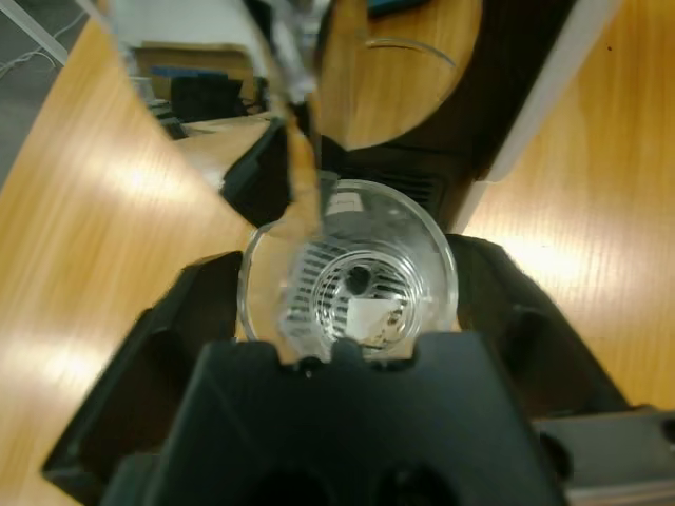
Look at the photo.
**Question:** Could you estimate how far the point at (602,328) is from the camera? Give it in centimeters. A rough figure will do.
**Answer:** approx. 18 cm

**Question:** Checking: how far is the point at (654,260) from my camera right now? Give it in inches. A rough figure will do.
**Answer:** approx. 7 in

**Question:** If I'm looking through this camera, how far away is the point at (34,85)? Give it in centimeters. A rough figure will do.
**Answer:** approx. 148 cm

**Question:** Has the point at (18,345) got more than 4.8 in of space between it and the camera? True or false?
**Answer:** true

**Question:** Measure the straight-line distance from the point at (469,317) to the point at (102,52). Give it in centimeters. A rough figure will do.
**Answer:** approx. 43 cm

